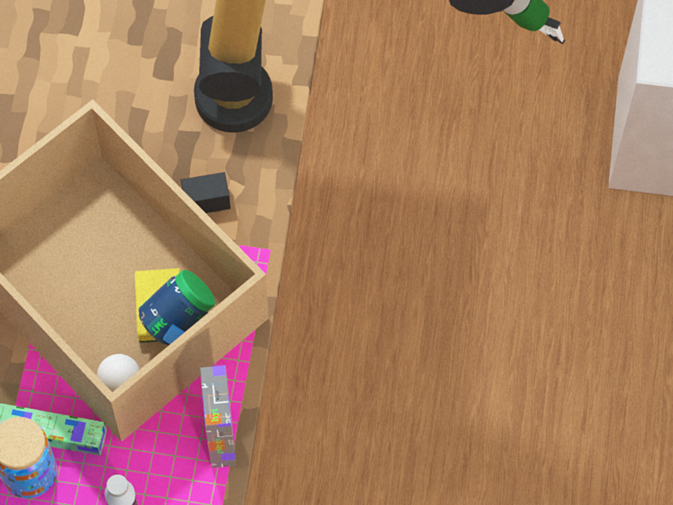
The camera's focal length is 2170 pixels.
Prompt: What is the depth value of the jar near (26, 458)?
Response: 3.14 m.

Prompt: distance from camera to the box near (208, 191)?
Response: 3.42 m.

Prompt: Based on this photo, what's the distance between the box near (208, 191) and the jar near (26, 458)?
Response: 0.54 m.

